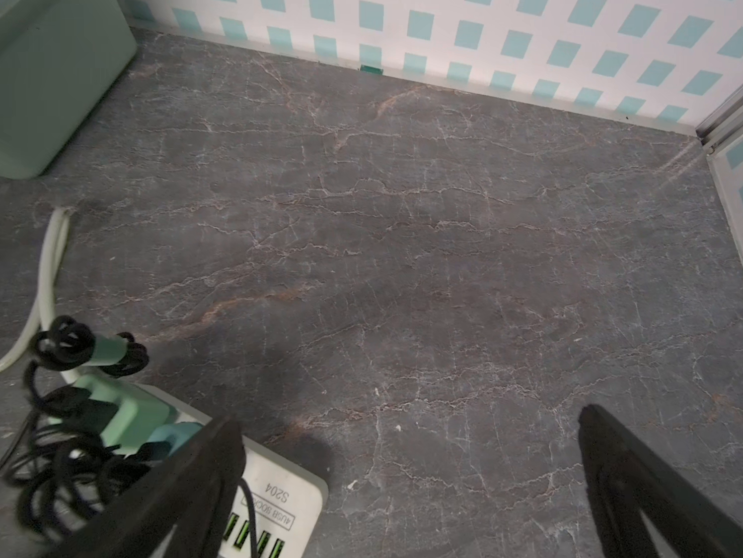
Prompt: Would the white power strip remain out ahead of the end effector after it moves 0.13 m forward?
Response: nope

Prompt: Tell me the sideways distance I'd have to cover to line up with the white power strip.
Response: 0.075 m to the left

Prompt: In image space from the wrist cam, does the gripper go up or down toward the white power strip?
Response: down

